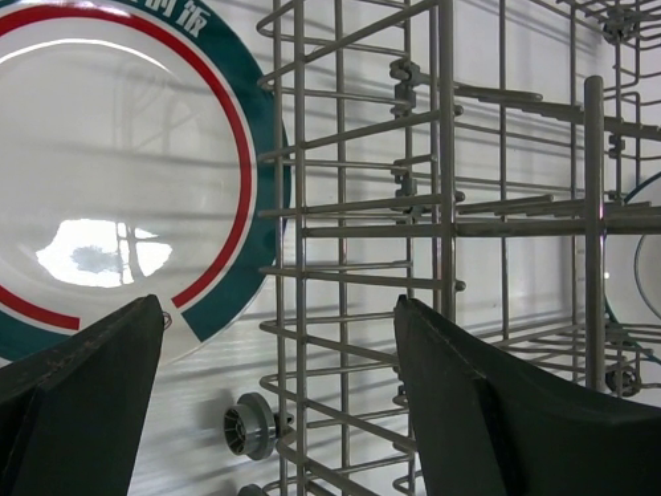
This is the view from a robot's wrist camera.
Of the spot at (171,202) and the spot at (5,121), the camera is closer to the spot at (5,121).
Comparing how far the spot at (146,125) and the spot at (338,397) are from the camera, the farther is the spot at (338,397).
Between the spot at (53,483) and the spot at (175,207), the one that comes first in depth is the spot at (53,483).
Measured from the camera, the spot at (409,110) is 346 millimetres away.
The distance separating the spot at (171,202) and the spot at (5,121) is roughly 85 millimetres.
